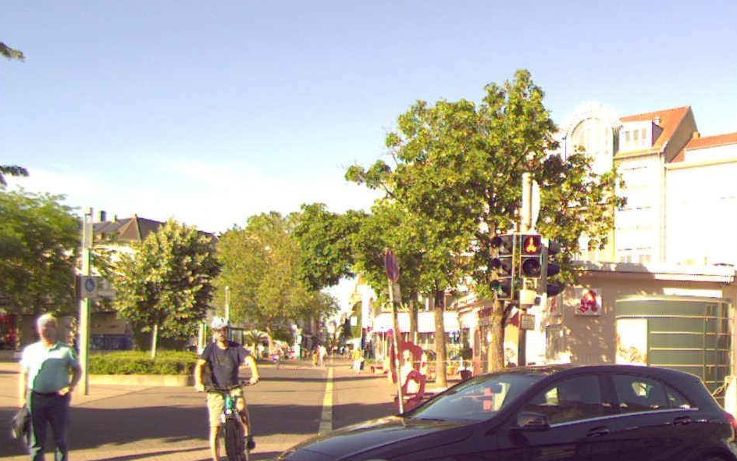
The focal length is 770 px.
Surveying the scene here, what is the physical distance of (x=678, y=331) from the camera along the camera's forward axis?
17.0m

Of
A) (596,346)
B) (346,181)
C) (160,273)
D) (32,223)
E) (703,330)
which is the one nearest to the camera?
(703,330)

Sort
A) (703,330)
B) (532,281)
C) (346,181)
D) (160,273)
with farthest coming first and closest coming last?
(160,273), (346,181), (703,330), (532,281)

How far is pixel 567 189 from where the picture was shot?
1787cm

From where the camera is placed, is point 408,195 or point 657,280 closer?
point 408,195

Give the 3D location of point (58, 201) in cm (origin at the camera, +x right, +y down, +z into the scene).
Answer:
(-2297, -185, 6307)

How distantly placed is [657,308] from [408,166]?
6722 millimetres

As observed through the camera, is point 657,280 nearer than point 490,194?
No

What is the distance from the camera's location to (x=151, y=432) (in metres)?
13.5

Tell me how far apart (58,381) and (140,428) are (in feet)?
19.4

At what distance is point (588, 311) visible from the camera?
22.7 m

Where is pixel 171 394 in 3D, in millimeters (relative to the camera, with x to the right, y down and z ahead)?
(-6066, 4966, 24861)

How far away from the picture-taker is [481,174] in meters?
17.4

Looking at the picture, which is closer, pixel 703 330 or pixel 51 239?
pixel 703 330

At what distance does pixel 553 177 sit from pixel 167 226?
63.5ft

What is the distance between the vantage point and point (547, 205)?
18011mm

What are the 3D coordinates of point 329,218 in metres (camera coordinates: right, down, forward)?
(-1.24, -0.37, 27.54)

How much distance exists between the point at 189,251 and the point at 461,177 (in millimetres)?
18864

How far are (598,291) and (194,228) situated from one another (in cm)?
1805

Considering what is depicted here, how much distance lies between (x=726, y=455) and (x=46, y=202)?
206ft

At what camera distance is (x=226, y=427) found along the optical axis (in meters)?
8.94

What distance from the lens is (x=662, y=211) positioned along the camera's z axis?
204 ft

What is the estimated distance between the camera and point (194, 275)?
32.6 metres
